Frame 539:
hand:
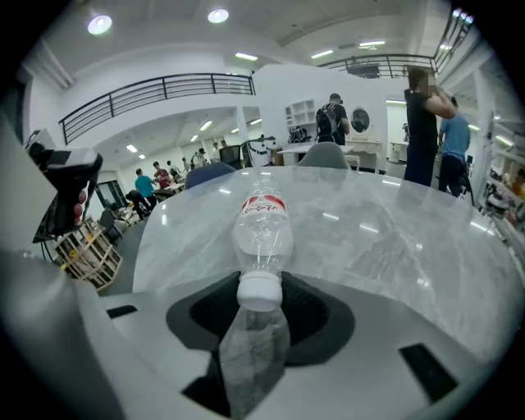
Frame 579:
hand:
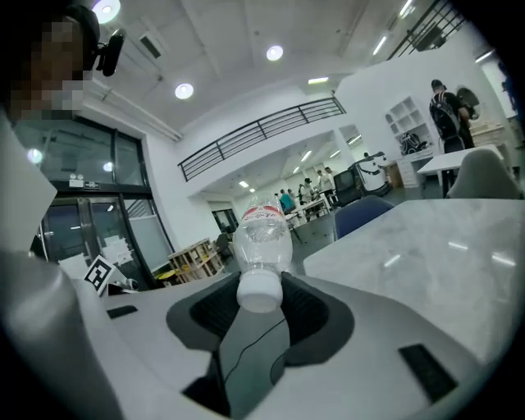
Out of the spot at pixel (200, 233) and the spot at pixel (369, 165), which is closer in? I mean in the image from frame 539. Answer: Of the spot at pixel (200, 233) and the spot at pixel (369, 165), the one in front from the camera's view is the spot at pixel (200, 233).
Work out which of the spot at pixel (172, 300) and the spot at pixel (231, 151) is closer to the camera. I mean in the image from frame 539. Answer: Measured from the camera, the closer of the spot at pixel (172, 300) and the spot at pixel (231, 151) is the spot at pixel (172, 300).
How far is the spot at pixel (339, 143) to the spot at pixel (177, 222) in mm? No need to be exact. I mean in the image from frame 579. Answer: The actual distance between the spot at pixel (339, 143) and the spot at pixel (177, 222) is close to 5320 millimeters.
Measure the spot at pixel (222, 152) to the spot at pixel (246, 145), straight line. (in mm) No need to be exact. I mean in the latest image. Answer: Measured point to point, the spot at pixel (222, 152) and the spot at pixel (246, 145) are 817 millimeters apart.
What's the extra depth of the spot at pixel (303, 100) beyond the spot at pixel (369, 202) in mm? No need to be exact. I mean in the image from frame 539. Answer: The front-to-back separation from the spot at pixel (369, 202) back to the spot at pixel (303, 100) is 2316 millimeters.
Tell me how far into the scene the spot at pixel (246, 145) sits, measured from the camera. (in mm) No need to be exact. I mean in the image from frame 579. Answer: Relative to the camera, the spot at pixel (246, 145) sits at a depth of 3605 millimeters.
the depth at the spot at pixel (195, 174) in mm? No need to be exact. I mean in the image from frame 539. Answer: The scene depth at the spot at pixel (195, 174) is 700 millimeters.
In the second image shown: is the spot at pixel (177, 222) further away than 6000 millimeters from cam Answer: no
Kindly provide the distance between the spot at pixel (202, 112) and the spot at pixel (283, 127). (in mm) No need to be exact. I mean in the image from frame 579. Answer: The distance from the spot at pixel (202, 112) to the spot at pixel (283, 127) is 2858 millimeters.
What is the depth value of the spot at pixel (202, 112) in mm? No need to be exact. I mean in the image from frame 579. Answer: The camera is separated from the spot at pixel (202, 112) by 3335 millimeters.
